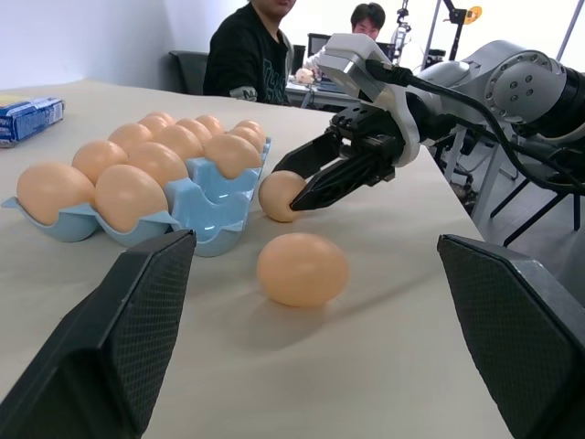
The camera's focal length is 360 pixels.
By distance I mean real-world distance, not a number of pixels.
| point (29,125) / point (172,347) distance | 0.452 metres |
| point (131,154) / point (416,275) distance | 0.218 metres |
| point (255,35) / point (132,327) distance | 1.355 metres |
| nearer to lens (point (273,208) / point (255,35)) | point (273,208) |
